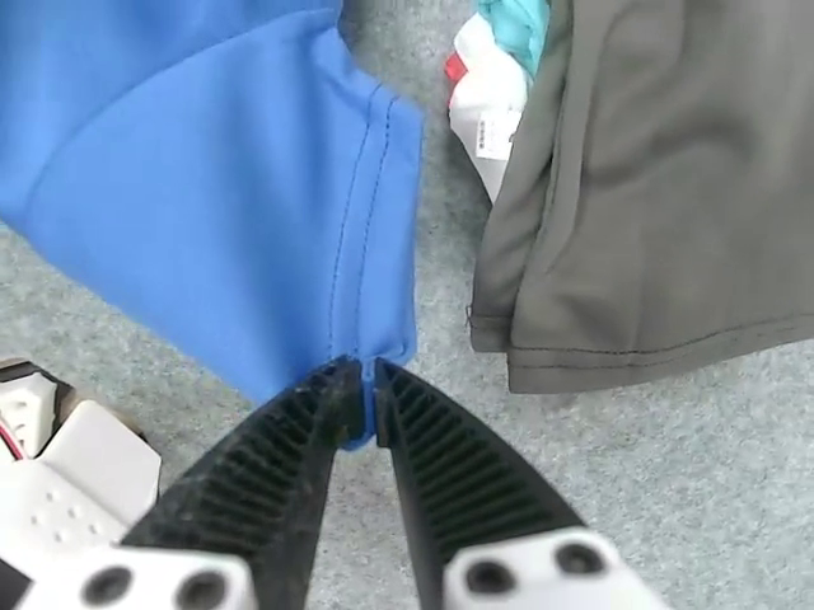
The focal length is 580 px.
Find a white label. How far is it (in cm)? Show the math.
Pixel: (496, 123)
Opposite edges: (494, 159), (500, 111)
Apparent span = sqrt((500 - 494)**2 + (159 - 111)**2) = 48 px
Actual span ~ 1.5 cm
Depth = focal length * actual span / apparent span = 580 * 1.5 / 48 = 18.1 cm
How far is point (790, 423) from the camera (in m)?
0.31
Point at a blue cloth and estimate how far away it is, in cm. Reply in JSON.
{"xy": [518, 22], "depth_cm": 17.1}
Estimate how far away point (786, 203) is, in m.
0.18
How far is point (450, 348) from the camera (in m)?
0.26
